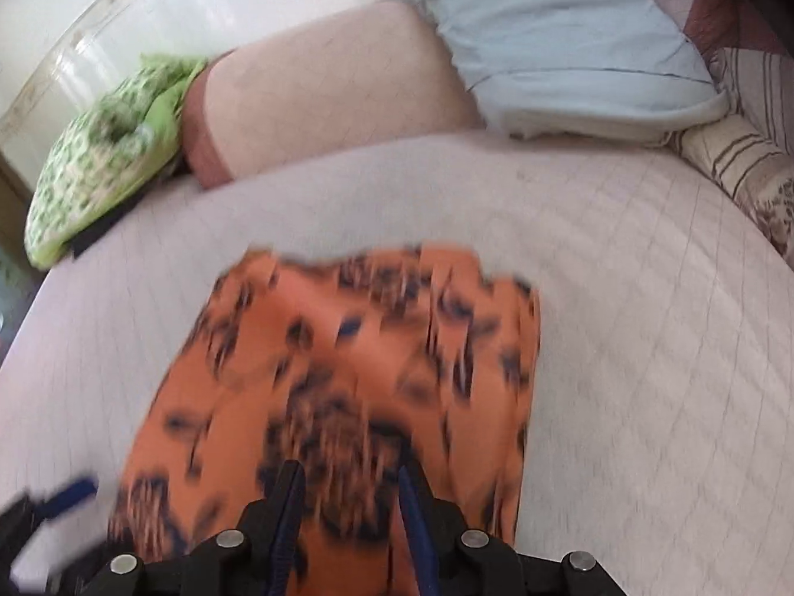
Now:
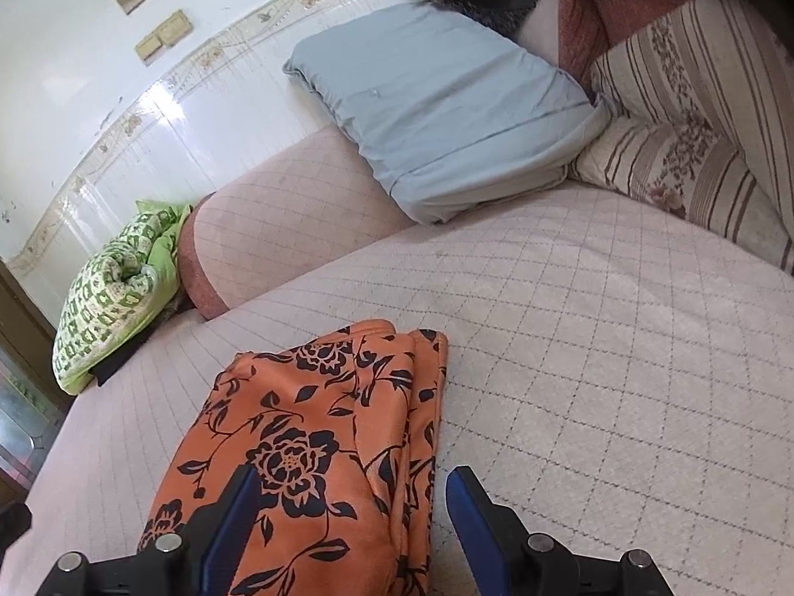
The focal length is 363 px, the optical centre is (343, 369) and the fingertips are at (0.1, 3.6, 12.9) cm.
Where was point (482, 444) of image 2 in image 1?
[573, 462]
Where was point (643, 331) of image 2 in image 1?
[740, 373]
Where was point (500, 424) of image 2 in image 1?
[596, 441]
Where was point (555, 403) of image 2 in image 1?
[654, 432]
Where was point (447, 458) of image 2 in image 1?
[534, 473]
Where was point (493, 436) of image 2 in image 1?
[587, 454]
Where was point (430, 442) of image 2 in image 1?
[522, 449]
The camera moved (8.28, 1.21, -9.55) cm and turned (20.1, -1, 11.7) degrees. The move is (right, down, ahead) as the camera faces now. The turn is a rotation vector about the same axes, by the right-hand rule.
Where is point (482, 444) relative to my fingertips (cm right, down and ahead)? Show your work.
Match in image 1: (573, 462)
Lens distortion: too large to triangulate
Estimated depth ≈ 23.2 cm
Right of the camera ≈ 9.5 cm
Down from the camera ≈ 5.1 cm
Offset = (right, down, depth) - fingertips = (9.5, 5.1, 23.2) - (0.1, 3.6, 12.9) = (9.4, 1.5, 10.3) cm
Would the fingertips close on that exact spot? no
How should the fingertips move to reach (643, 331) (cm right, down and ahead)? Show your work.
Match in image 1: (740, 373)
Lens distortion: too large to triangulate
Estimated depth ≈ 21.6 cm
Right of the camera ≈ 24.0 cm
Down from the camera ≈ -3.0 cm
Offset = (right, down, depth) - fingertips = (24.0, -3.0, 21.6) - (0.1, 3.6, 12.9) = (23.9, -6.6, 8.7) cm
Would the fingertips close on that exact spot? no
